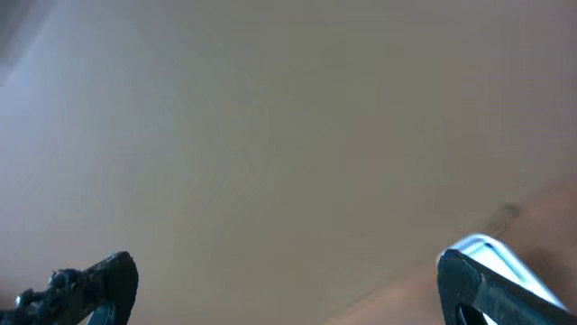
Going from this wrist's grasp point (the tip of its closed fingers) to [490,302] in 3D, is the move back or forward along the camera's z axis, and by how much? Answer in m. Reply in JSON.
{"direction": "back", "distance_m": 0.026}

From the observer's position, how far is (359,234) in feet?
1.84

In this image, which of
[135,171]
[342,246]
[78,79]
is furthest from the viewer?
[342,246]

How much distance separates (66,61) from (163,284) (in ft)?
1.52

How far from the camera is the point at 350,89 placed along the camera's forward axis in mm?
441

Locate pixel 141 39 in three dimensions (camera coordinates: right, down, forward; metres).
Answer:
(-0.211, -0.177, 0.414)

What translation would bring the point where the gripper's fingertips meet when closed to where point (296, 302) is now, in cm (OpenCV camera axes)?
(1.6, 27.6, 55.2)

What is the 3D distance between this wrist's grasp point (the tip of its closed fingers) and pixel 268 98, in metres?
0.38

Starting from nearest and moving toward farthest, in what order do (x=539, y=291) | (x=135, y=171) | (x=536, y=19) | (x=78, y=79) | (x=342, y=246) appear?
(x=539, y=291)
(x=536, y=19)
(x=78, y=79)
(x=135, y=171)
(x=342, y=246)

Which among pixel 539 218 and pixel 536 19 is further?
pixel 539 218

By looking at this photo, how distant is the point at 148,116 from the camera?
46.3cm

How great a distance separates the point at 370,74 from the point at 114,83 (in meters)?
0.38

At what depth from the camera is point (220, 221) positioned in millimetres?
551

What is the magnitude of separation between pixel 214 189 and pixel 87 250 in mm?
313

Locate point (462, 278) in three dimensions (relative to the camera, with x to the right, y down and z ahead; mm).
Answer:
(48, 32, 80)

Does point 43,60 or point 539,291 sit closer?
point 539,291

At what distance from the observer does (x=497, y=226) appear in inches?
20.12

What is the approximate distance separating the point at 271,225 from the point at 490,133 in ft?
1.33

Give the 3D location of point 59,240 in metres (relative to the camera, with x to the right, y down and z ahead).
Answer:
(-0.458, 0.154, 0.575)

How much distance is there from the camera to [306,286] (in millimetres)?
624

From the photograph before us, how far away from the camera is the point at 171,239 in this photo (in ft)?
1.88

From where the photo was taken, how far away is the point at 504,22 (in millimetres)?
398

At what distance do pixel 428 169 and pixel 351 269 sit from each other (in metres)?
0.26

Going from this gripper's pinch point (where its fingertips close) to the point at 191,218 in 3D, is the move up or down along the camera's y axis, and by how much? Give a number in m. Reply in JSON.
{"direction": "down", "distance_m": 0.069}

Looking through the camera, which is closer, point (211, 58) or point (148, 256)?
point (211, 58)

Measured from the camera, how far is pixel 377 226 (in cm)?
55.3

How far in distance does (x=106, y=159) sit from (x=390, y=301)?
58.5cm
